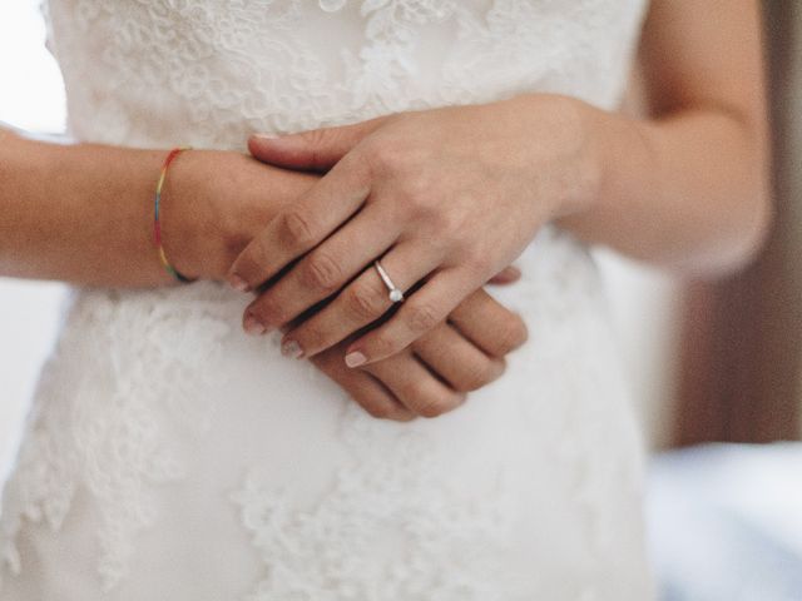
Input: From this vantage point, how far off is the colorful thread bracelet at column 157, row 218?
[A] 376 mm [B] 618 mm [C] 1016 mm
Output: [B] 618 mm
